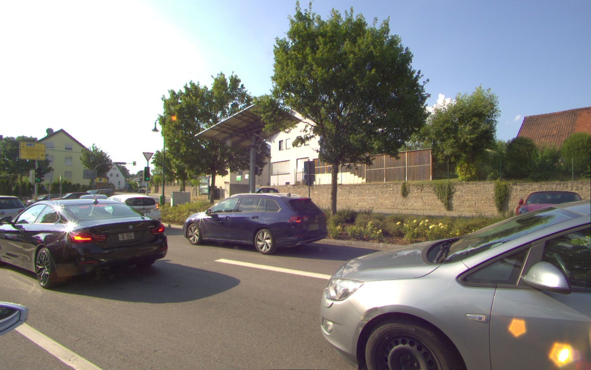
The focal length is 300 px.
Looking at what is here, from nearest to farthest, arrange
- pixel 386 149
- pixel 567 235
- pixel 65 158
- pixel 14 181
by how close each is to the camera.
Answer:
1. pixel 567 235
2. pixel 386 149
3. pixel 14 181
4. pixel 65 158

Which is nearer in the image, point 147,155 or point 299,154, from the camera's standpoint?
point 147,155

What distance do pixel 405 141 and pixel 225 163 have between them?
10.7 metres

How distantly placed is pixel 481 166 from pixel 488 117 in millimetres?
4534

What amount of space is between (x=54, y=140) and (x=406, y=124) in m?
70.6

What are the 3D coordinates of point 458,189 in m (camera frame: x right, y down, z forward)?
(11.02, -0.09, 20.50)

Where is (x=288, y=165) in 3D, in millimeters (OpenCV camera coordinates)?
(-958, -3278, 41622)

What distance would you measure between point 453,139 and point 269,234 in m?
16.5

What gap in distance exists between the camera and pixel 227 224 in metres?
8.09

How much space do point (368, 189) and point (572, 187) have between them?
1298cm

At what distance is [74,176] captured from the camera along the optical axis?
60.3 meters

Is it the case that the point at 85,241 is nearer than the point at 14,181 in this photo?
Yes

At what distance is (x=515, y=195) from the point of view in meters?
18.1

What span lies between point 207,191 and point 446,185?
3775cm

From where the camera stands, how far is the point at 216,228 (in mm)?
8288

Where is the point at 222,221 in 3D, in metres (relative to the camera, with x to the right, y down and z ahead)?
(-2.00, 0.80, 8.18)

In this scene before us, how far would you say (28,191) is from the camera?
45.3 meters

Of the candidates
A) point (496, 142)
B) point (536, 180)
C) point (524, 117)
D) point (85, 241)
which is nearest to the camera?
point (85, 241)

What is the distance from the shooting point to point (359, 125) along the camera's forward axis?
10961mm

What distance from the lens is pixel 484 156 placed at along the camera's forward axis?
23.9m

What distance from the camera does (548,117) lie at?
35615 mm

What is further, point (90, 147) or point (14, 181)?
point (90, 147)

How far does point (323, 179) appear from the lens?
33.4 metres
